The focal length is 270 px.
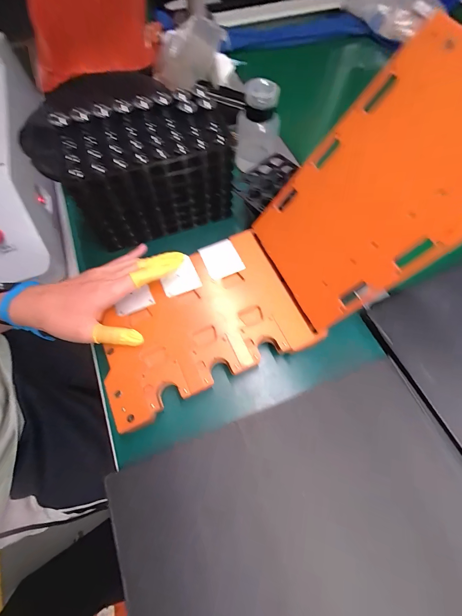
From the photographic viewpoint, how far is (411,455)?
0.291 metres

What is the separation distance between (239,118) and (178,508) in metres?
0.535

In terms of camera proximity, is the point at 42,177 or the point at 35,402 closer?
the point at 35,402

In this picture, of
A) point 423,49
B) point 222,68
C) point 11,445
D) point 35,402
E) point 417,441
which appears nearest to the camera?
point 423,49

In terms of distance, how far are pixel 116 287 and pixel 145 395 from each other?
0.123 metres

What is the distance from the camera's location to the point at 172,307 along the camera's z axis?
0.325 meters

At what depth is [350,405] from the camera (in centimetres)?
31.4

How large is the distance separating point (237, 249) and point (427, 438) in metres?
0.305

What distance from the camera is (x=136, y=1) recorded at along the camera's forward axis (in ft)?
1.389

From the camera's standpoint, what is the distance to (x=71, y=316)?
0.947ft

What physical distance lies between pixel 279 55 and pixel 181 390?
0.719 m

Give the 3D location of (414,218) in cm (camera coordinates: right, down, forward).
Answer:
(15.7, -7.6, 22.8)

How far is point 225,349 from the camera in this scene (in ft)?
0.993

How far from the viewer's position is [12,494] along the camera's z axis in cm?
38.2

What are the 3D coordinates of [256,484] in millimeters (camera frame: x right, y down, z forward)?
(28, 195, 296)

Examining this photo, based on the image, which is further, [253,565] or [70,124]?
[70,124]

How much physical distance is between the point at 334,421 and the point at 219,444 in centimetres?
13.6

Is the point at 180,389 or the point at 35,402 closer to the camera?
the point at 180,389

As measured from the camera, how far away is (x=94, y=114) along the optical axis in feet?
0.991

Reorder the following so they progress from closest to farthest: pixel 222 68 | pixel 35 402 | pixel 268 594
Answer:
pixel 268 594 < pixel 35 402 < pixel 222 68

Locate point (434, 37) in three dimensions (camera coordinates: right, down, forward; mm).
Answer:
(158, -210, 208)

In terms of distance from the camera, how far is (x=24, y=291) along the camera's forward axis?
0.296m

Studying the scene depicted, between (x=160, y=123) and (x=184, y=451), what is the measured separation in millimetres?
381
